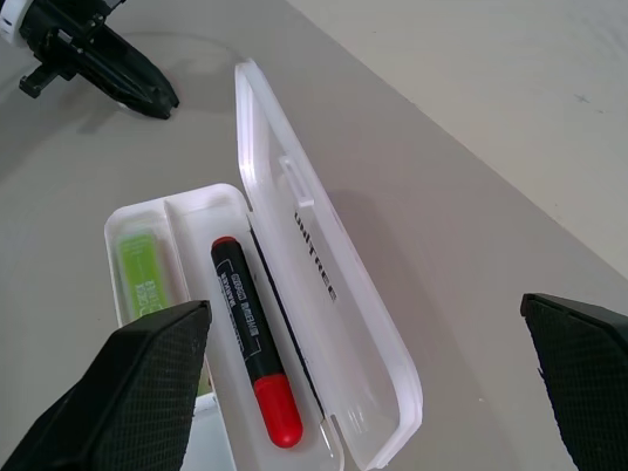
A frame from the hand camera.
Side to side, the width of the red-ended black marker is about 17 mm.
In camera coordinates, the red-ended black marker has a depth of 228 mm.
